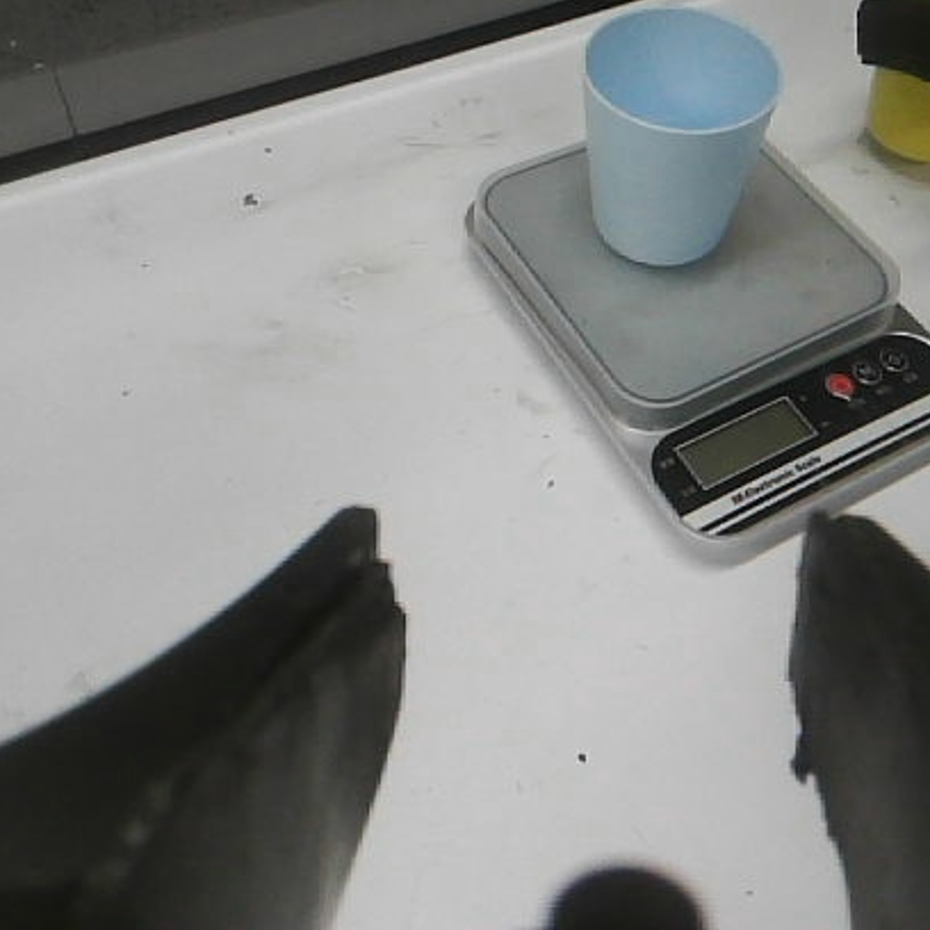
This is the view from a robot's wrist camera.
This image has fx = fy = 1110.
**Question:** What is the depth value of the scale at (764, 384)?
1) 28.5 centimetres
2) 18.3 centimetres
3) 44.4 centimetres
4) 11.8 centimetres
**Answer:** 3

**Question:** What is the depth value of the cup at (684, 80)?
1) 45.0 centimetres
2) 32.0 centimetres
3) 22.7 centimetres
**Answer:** 1

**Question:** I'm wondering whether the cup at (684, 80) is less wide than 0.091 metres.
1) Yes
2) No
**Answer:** 1

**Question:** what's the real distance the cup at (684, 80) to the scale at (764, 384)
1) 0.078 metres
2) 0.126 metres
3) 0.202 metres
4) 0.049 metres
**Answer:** 2

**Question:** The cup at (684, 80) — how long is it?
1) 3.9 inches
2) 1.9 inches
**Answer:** 1

